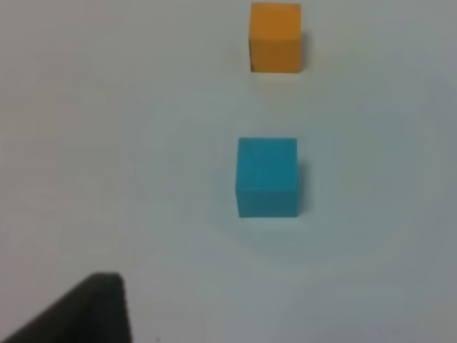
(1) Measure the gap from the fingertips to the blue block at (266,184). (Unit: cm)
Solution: 25.3 centimetres
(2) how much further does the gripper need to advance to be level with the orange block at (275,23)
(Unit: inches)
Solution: 14.4 inches
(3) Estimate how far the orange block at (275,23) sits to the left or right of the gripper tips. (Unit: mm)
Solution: Left by 11 millimetres
